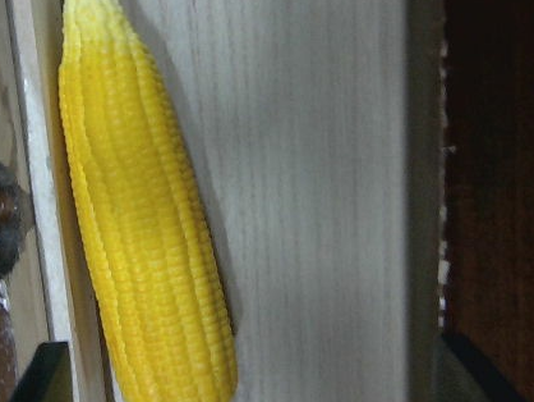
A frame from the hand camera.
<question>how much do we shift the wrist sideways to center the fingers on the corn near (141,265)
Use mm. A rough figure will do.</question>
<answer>It comes to 30 mm left.</answer>
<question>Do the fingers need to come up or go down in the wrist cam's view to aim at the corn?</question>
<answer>Needs to go up.</answer>
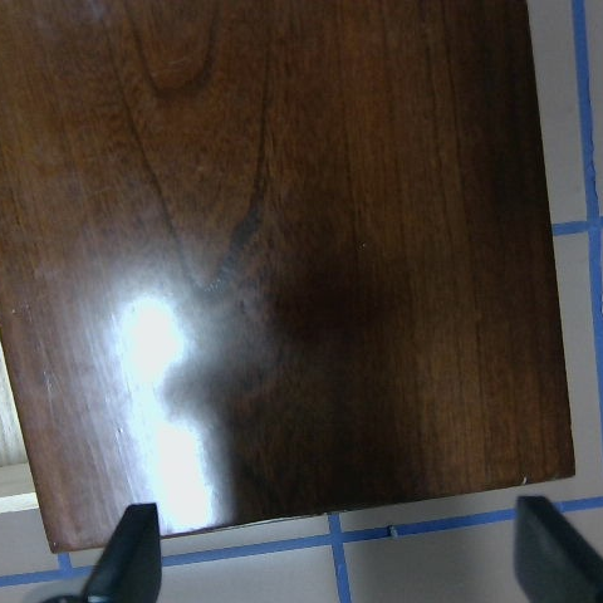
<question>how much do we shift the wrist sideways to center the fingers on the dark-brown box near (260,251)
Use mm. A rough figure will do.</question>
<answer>It comes to 26 mm left.</answer>
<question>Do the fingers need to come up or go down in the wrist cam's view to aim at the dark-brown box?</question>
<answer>Needs to go up.</answer>
